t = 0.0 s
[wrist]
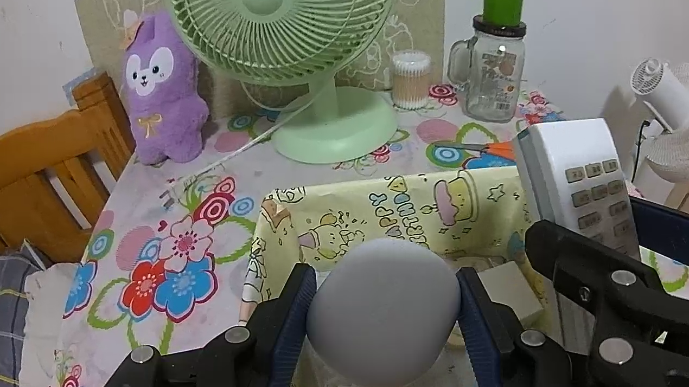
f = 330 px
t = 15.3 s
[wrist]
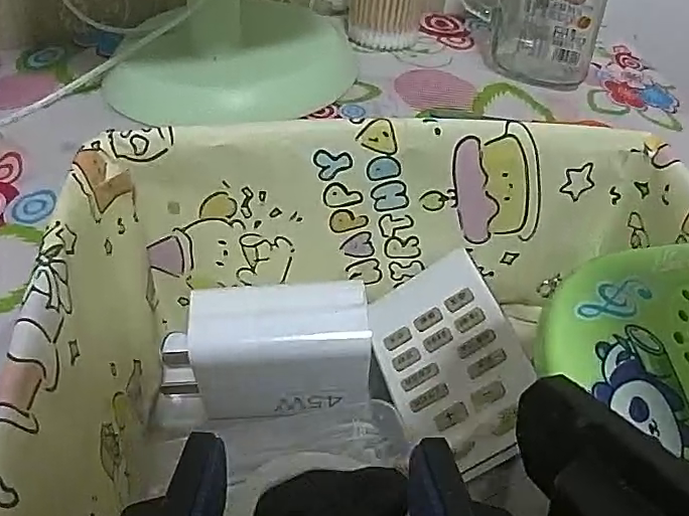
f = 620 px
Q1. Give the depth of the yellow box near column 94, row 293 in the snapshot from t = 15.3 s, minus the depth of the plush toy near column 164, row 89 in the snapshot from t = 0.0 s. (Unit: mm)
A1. -202 millimeters

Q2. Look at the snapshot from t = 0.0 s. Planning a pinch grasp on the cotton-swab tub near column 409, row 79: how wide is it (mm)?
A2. 58 millimeters

